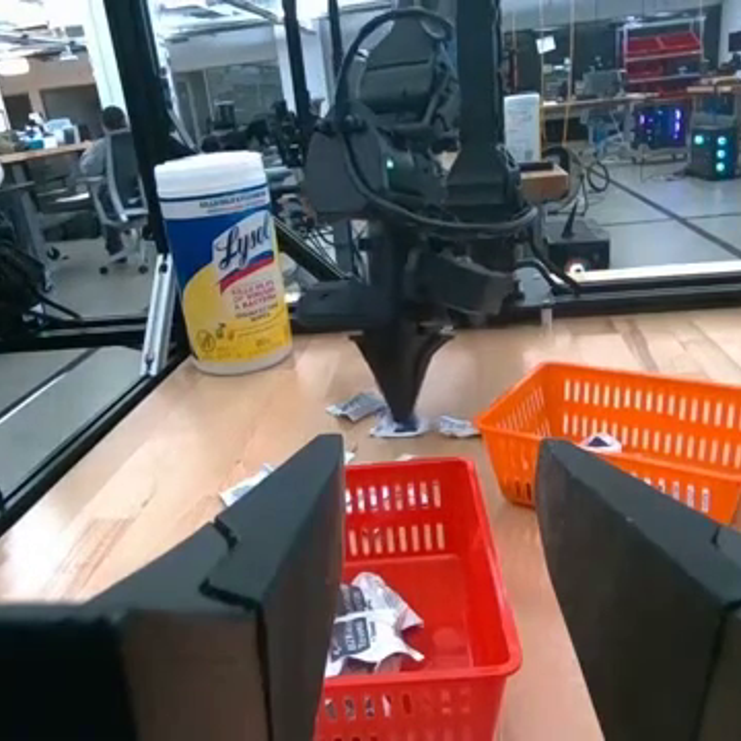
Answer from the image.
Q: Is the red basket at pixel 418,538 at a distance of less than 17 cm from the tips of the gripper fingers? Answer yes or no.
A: no
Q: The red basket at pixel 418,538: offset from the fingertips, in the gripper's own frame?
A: 1.3 cm right / 16.7 cm down / 22.9 cm forward
